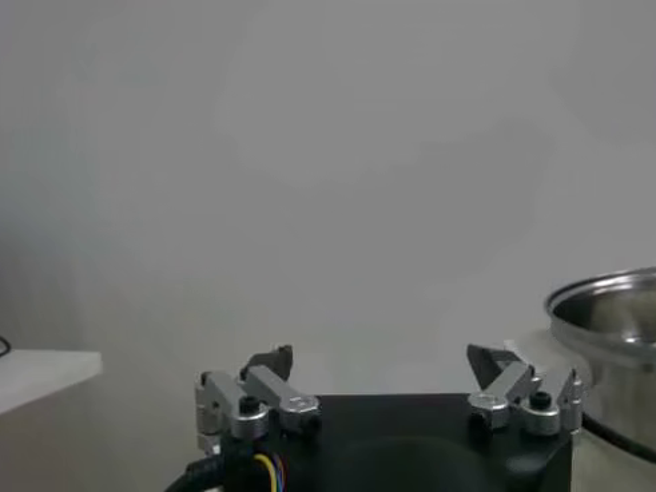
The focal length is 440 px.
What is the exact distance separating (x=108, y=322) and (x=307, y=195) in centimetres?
38.5

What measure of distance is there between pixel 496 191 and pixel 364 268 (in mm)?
221

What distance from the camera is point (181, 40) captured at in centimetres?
67.0

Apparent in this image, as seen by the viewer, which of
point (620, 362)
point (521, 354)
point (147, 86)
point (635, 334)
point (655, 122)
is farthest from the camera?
point (147, 86)

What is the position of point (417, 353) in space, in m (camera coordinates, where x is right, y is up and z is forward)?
(0.136, -0.162, 0.653)

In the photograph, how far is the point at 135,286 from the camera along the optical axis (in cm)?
71.5

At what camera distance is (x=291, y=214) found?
0.664 m

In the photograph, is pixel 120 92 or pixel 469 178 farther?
pixel 120 92

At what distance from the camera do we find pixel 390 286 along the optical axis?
0.650 m

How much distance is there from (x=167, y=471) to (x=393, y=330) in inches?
17.36

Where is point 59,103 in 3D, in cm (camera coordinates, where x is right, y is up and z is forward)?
(-41.6, 22.1, 71.0)

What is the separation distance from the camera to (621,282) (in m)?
0.434

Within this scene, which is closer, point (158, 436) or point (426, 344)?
point (426, 344)

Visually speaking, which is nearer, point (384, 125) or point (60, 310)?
point (384, 125)

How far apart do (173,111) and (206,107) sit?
2.09 inches

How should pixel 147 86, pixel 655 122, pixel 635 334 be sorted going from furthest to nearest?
pixel 147 86
pixel 655 122
pixel 635 334

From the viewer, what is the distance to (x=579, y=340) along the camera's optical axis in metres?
0.289

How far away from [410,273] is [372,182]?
14.5cm

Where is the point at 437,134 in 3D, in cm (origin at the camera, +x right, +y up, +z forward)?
(15.8, 16.0, 62.1)

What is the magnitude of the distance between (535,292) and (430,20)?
0.415 m

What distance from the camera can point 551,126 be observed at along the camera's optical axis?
1.954 ft

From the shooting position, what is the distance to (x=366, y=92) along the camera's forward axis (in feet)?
2.074

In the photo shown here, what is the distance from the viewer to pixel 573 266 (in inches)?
23.93
